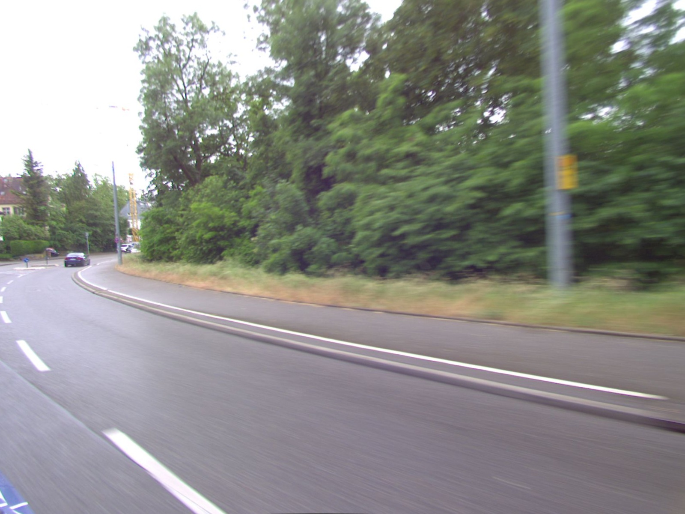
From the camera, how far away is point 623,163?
1016 centimetres

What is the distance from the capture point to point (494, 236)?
10488 mm

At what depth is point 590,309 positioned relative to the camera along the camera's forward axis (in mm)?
7003

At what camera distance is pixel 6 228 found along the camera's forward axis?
57.0 m

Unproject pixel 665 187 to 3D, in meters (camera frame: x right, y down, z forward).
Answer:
(6.23, -1.30, 8.55)

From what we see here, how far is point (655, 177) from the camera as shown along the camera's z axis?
9.25 meters

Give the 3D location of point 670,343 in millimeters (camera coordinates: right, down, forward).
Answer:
(4455, 1138, 6029)

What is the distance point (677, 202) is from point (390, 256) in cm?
678

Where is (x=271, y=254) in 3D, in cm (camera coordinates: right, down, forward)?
(-339, -10, 2010)

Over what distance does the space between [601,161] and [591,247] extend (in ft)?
6.18

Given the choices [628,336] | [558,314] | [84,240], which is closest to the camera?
[628,336]

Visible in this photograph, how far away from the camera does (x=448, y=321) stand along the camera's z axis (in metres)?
8.18

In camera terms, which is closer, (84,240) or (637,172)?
(637,172)

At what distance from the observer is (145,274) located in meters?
24.0

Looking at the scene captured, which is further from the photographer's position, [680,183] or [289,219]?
[289,219]

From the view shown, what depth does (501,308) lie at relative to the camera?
8072mm

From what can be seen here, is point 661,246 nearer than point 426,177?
Yes

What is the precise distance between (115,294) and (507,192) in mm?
15171

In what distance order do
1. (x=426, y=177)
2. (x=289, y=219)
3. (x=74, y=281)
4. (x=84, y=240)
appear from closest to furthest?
(x=426, y=177), (x=289, y=219), (x=74, y=281), (x=84, y=240)

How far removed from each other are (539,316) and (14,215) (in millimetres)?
87703

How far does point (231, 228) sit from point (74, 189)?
67.2m

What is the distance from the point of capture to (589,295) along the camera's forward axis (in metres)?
7.37

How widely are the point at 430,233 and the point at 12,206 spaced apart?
276 feet
